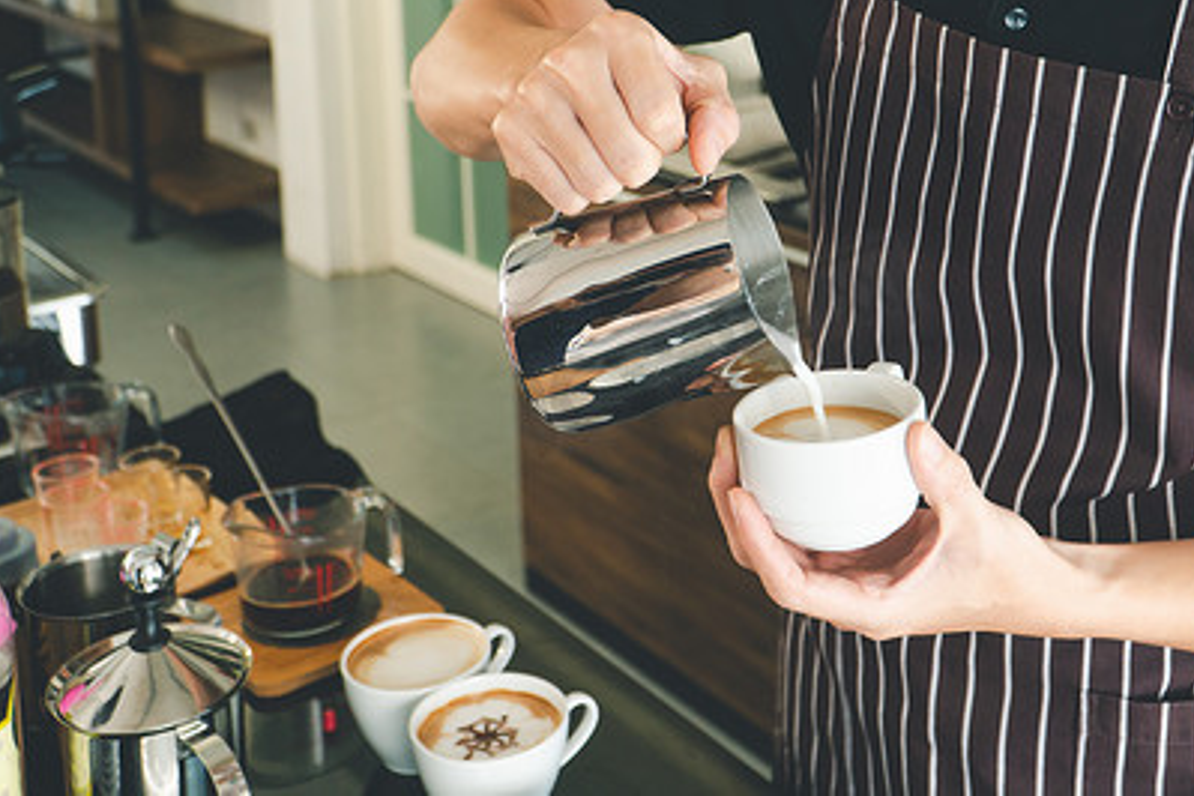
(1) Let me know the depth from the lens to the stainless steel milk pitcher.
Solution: 104.4 centimetres.
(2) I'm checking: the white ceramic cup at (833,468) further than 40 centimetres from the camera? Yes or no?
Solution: Yes.
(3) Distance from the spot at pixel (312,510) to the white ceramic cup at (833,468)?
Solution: 43.1 centimetres.
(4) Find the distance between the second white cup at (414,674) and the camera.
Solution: 116.5 centimetres.
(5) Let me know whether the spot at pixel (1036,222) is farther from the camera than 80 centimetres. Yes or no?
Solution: Yes.
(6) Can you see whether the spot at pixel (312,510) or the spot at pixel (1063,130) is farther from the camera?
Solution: The spot at pixel (312,510).
